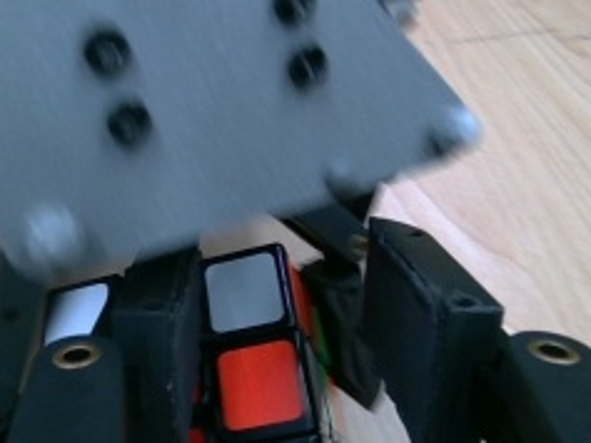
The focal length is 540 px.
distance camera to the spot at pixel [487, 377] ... 7.2 cm
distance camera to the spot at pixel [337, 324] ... 13.8 cm
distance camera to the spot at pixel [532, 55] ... 27.6 cm
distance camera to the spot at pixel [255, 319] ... 8.7 cm
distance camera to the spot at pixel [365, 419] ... 16.5 cm
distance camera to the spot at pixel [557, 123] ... 25.1 cm
